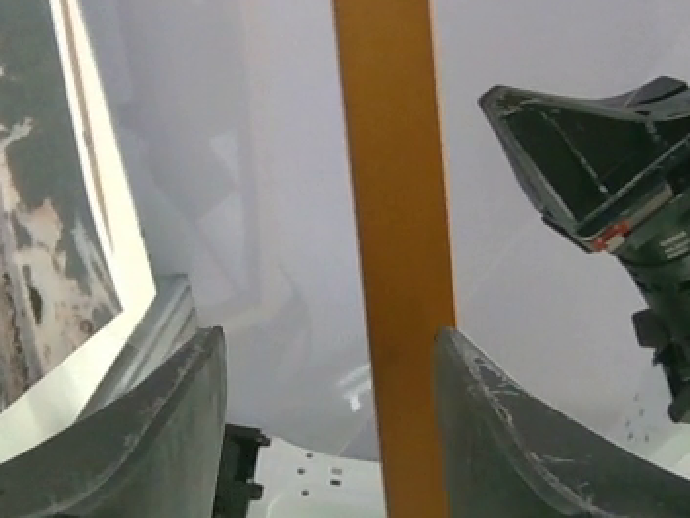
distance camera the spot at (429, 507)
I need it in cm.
16.2 centimeters.
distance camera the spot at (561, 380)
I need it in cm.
93.3 centimeters.
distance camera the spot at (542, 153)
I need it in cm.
37.5 centimeters.
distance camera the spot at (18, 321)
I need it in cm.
56.7 centimeters.
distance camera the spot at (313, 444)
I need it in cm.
99.8 centimeters.
